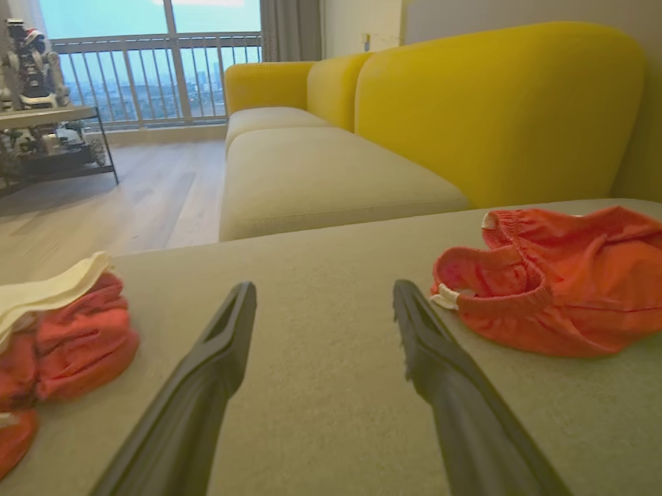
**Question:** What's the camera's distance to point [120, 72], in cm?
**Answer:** 345.2 centimetres

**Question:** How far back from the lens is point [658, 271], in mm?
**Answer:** 282 millimetres

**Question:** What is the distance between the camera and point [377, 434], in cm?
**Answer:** 22.4 centimetres

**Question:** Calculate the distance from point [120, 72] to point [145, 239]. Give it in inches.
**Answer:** 117.3 inches

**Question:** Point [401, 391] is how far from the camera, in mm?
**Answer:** 251 millimetres

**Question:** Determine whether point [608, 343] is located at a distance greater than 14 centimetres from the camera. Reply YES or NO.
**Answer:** YES

